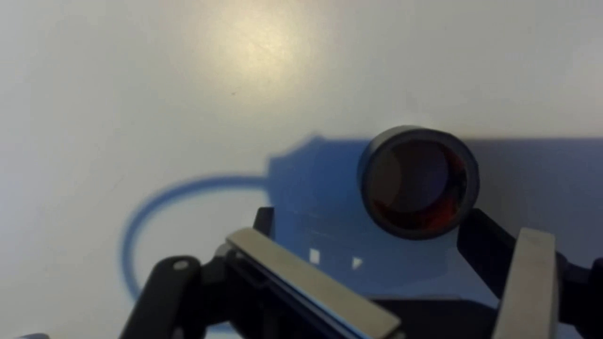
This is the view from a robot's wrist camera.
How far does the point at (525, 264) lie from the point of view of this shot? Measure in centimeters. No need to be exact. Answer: Depth: 10 centimeters.
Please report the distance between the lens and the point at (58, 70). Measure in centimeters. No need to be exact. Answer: It's about 17 centimeters away.
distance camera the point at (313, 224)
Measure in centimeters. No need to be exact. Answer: Close to 17 centimeters.
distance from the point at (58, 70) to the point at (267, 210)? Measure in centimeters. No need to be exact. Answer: ~13 centimeters
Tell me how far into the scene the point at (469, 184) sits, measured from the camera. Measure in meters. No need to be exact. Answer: I'd say 0.14 meters.
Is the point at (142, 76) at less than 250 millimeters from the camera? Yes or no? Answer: yes
